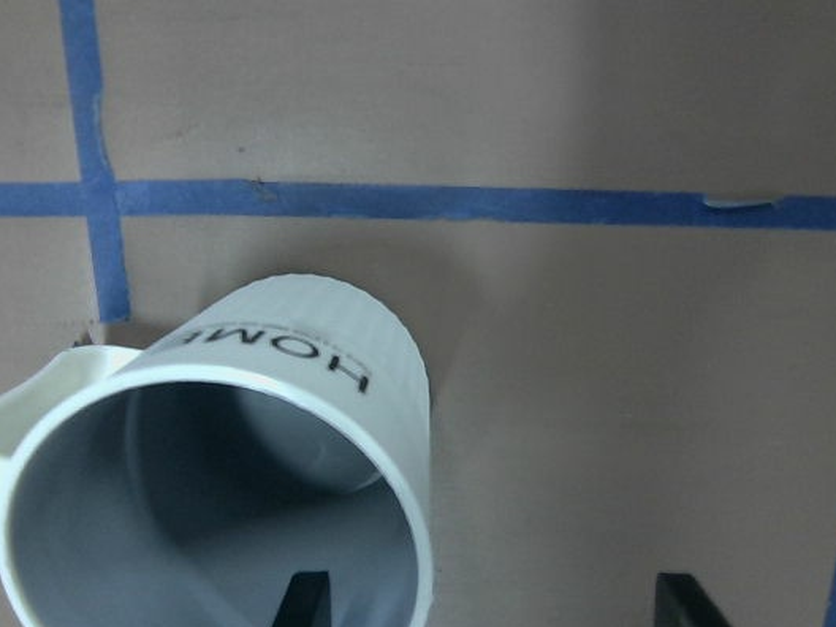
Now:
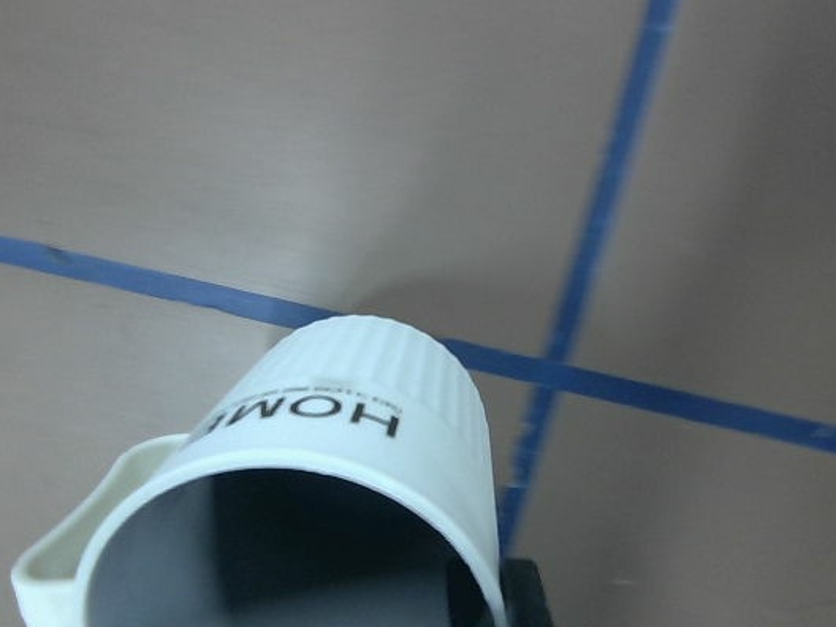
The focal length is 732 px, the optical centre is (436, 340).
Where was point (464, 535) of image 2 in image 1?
moved
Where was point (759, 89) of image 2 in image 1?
out of view
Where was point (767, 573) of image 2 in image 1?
out of view
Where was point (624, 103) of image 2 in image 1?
out of view
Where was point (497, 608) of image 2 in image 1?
on the gripper
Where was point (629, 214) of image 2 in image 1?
out of view
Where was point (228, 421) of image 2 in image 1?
moved
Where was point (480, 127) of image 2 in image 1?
out of view
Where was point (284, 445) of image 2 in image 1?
moved
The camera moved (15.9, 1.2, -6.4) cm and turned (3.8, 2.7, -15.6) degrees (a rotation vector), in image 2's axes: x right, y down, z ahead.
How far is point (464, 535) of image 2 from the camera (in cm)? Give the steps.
In image 1: it moved, so can't triangulate
Estimated depth ≈ 12.7 cm
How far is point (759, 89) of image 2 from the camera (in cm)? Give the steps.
In image 1: out of view, so can't triangulate
Estimated depth ≈ 25.2 cm
